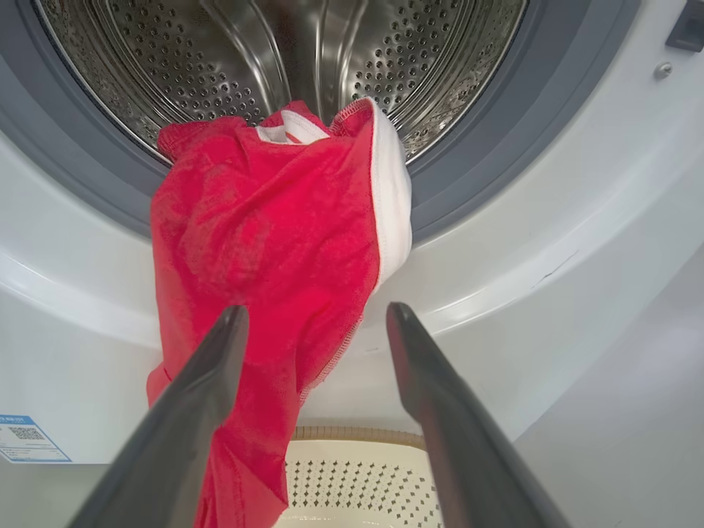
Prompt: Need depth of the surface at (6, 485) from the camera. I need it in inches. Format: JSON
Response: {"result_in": 13.9}

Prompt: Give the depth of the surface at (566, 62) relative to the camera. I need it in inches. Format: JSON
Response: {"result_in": 8.4}

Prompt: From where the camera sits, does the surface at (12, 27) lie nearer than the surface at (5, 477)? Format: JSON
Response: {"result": true}

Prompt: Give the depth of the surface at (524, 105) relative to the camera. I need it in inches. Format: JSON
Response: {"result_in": 9.1}

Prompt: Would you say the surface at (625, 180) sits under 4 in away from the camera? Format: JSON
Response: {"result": false}

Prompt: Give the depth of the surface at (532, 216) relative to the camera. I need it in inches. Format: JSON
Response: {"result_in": 10.4}

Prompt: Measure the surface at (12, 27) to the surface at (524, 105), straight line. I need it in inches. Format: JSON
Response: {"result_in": 12.5}

